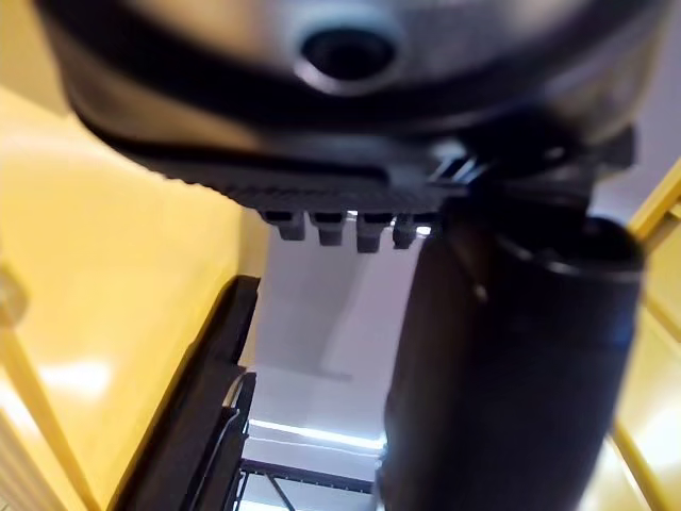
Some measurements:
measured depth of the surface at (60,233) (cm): 13.7
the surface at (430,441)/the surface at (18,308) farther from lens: surface at (18,308)
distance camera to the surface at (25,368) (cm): 12.7
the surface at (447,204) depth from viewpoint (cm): 6.1
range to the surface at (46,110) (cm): 11.1
